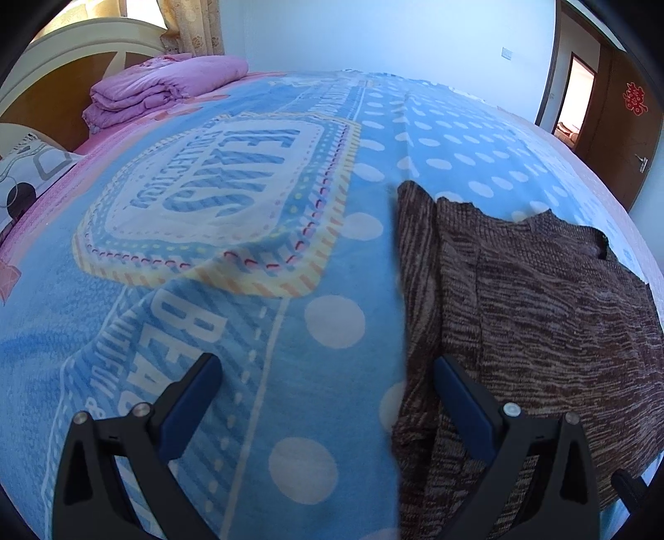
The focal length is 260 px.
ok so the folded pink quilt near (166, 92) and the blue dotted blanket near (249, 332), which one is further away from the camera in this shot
The folded pink quilt.
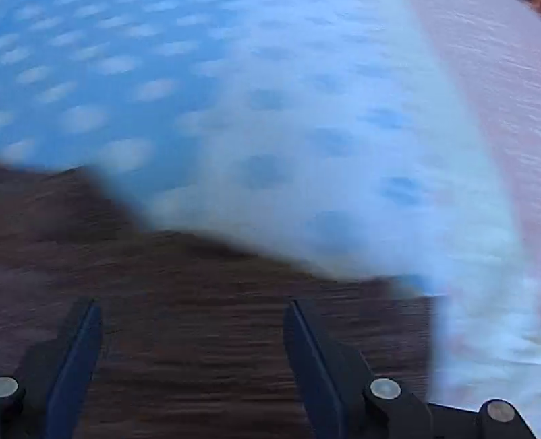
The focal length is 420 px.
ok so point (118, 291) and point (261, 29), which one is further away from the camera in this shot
Point (261, 29).
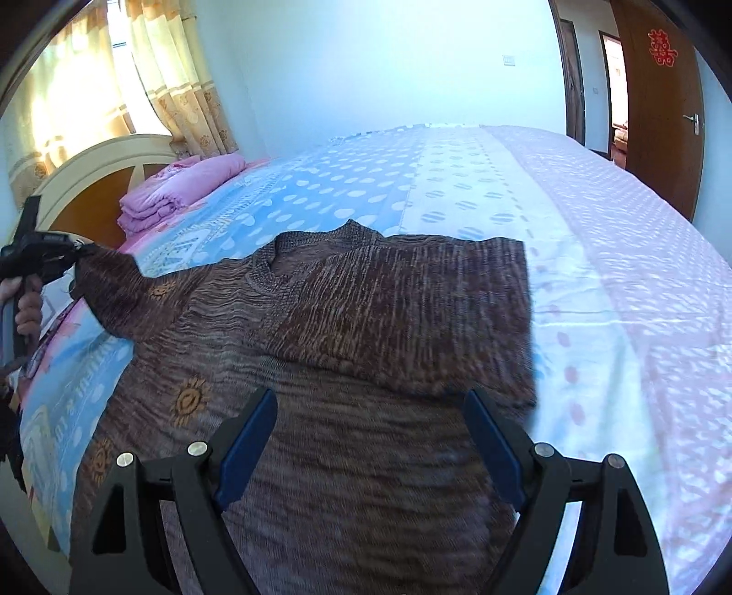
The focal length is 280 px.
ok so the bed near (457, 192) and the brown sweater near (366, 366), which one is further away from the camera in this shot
The bed.
